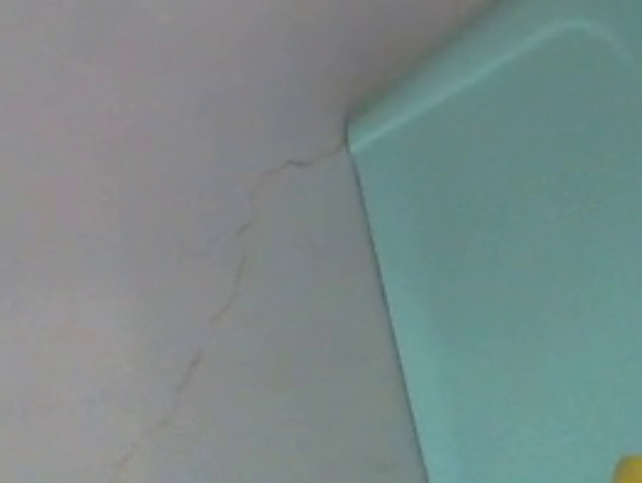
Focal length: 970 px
point (135, 231) z distance from camera ... 35.1cm
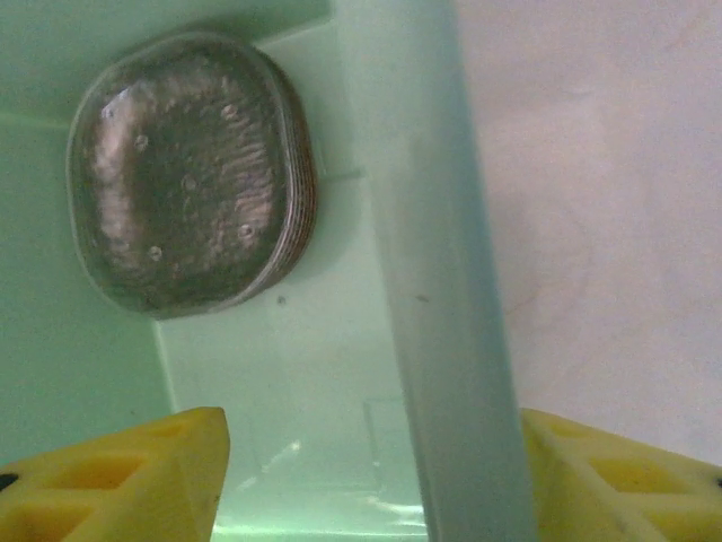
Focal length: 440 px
point (633, 132) z distance from camera ... 21.0cm
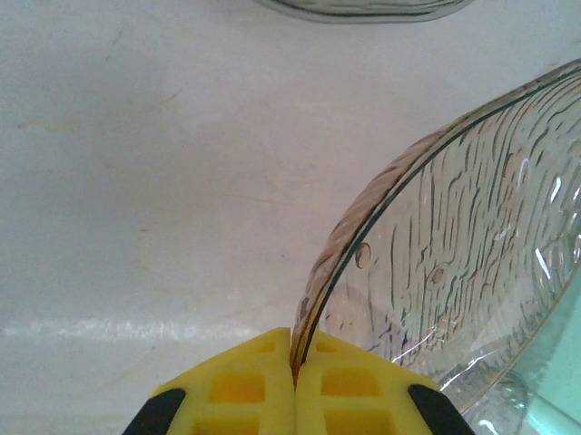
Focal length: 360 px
point (113, 180) z distance from camera ... 10.4cm
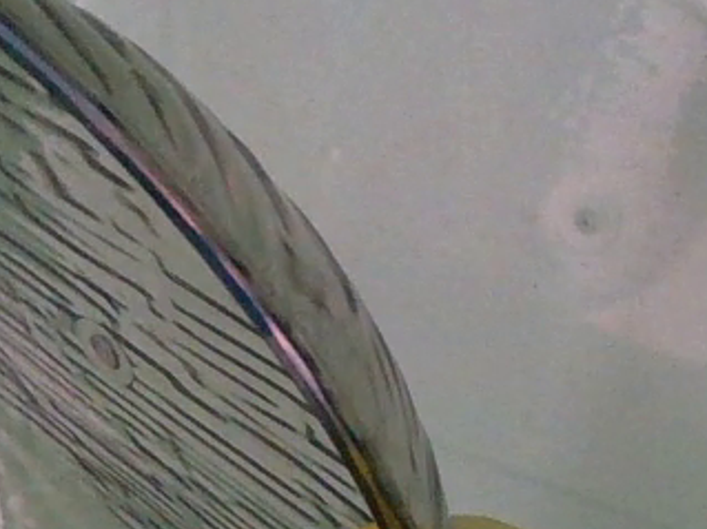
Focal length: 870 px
point (406, 211) z distance from camera ... 22.1cm
